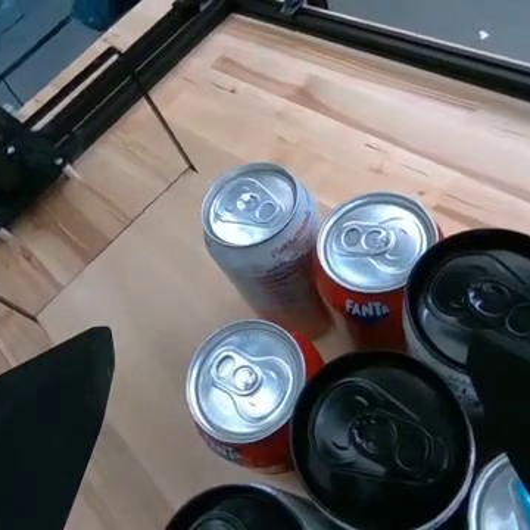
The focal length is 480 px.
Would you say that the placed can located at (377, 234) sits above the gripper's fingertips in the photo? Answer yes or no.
Yes.
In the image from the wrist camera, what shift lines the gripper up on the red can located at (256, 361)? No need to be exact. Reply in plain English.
The offset is 11 mm left and 58 mm down.
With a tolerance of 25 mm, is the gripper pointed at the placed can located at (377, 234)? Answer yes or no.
No.
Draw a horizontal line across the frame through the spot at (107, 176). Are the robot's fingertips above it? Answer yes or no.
No.
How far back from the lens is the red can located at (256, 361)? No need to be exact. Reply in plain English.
Its depth is about 210 mm.
